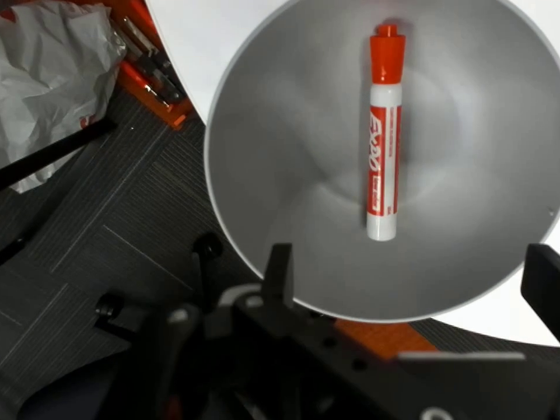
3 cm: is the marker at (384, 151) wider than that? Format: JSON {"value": false}
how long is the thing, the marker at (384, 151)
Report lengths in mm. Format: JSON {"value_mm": 119}
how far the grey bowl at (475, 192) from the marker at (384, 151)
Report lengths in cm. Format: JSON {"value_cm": 6.3}
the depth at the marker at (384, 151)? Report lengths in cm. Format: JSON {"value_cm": 22.8}
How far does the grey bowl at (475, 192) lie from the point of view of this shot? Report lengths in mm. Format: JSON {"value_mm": 249}
